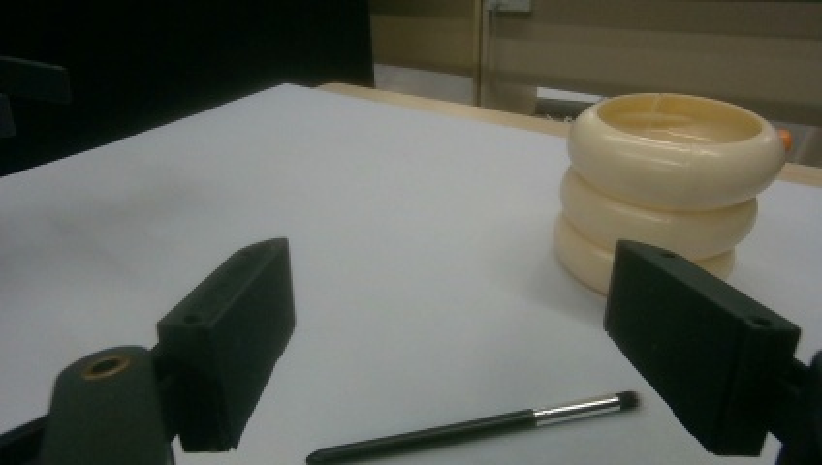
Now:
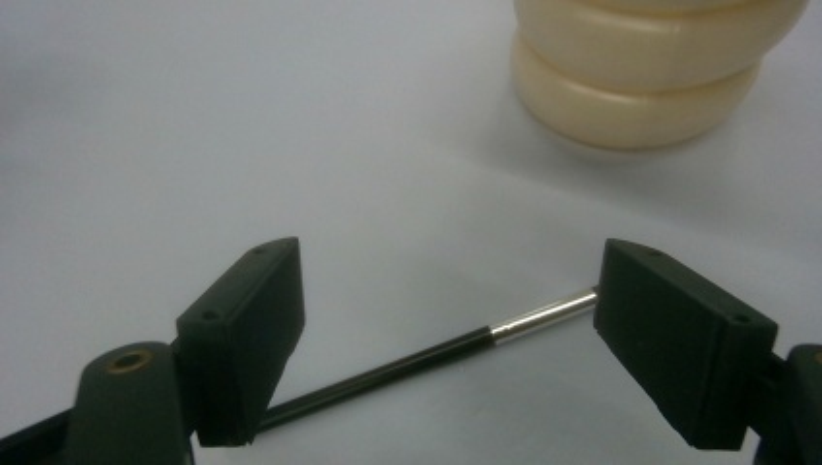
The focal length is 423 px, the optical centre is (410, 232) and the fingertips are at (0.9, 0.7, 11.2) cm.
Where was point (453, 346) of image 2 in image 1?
[498, 421]
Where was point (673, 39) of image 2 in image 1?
[667, 227]
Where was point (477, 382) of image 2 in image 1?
[522, 455]
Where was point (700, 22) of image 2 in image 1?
[684, 218]
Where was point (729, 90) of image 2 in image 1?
[718, 267]
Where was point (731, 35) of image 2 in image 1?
[707, 228]
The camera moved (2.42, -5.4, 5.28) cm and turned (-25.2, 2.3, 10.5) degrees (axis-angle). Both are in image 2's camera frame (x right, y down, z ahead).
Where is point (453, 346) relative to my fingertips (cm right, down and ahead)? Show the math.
Match in image 1: (498, 421)
Lens distortion: small
Without the rotation = (498, 421) rotated by (25.2, -2.3, -10.5) degrees = (488, 208)
Shift in y = 208 - 346 = -138 px
Pixels from centre = 208 - 232 = -24 px
Depth = (focal length * move down - pixels from centre * move ahead) / shift = (423 * (-5.4) - (-24) * 5.28) / (-138) = (-2284.2 - (-126.72)) / (-138) = -2157.48 / (-138) = 15.6 cm
Right of the camera = (x - centre x) * depth / focal length = (453 - 410) * 15.6 / 423 = 1.6 cm
Down from the camera = (y - centre y) * depth / focal length = (346 - 232) * 15.6 / 423 = 4.2 cm
Offset = (right, down, depth) - fingertips = (1.6, 4.2, 15.6) - (0.9, 0.7, 11.2) = (0.7, 3.5, 4.4) cm
Would closing now pinch that exact spot? no
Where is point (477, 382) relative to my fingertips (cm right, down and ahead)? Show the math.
Match in image 1: (522, 455)
Lens distortion: small
Without the rotation = (522, 455) rotated by (25.2, -2.3, -10.5) degrees = (511, 232)
Shift in y = 232 - 382 = -150 px
Pixels from centre = 232 - 232 = 0 px
Depth = (focal length * move down - pixels from centre * move ahead) / shift = (423 * (-5.4) - 0 * 5.28) / (-150) = (-2284.2 - 0) / (-150) = -2284.2 / (-150) = 15.2 cm
Right of the camera = (x - centre x) * depth / focal length = (477 - 410) * 15.2 / 423 = 2.4 cm
Down from the camera = (y - centre y) * depth / focal length = (382 - 232) * 15.2 / 423 = 5.4 cm
Offset = (right, down, depth) - fingertips = (2.4, 5.4, 15.2) - (0.9, 0.7, 11.2) = (1.5, 4.7, 4.0) cm
Would closing now pinch that exact spot? no
